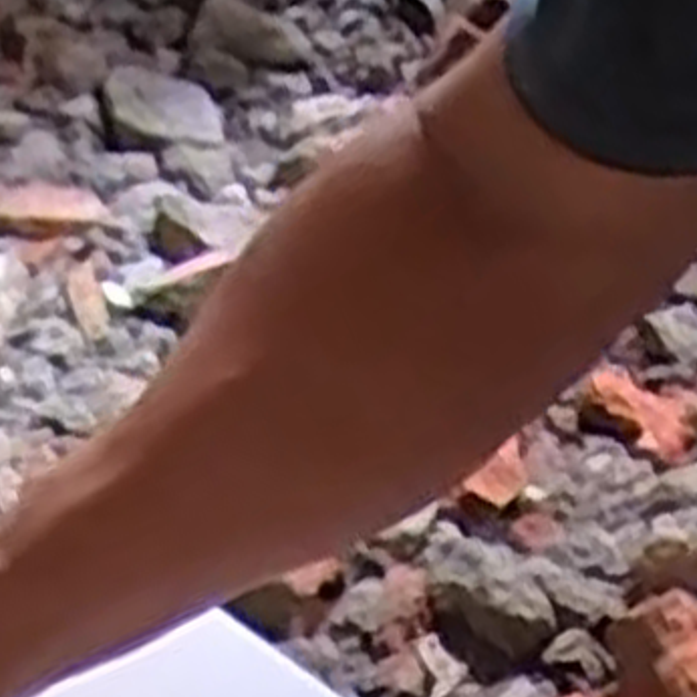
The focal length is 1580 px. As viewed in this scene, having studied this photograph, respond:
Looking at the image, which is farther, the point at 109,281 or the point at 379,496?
the point at 109,281

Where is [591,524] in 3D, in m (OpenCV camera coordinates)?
(0.101, 0.073, 0.668)

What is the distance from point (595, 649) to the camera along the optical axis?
24.05 inches

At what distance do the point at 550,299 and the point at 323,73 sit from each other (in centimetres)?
60.9

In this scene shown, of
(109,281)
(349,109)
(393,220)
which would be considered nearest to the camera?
(393,220)

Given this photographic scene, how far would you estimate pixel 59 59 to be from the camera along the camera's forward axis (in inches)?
36.46

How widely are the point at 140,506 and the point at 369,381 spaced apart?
0.229ft

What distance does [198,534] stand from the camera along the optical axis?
1.361 ft

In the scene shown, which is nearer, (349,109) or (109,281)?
(109,281)

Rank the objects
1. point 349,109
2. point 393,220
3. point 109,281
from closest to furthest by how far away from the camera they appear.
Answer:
point 393,220 < point 109,281 < point 349,109

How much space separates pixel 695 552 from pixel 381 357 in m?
0.28

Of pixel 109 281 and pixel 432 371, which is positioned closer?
pixel 432 371

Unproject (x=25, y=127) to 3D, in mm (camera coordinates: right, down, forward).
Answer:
(-181, -124, 872)

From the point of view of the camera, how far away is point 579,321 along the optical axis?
0.40m

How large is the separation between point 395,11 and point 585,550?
18.28 inches

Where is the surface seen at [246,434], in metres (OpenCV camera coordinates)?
(-0.026, 0.022, 0.407)

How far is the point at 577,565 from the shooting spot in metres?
0.64

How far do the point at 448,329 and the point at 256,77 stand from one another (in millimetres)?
602

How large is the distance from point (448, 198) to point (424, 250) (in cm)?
1.4

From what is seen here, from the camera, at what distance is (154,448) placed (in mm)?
411

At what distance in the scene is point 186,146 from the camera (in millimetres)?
884

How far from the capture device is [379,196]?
0.40 m

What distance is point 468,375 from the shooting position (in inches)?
15.86
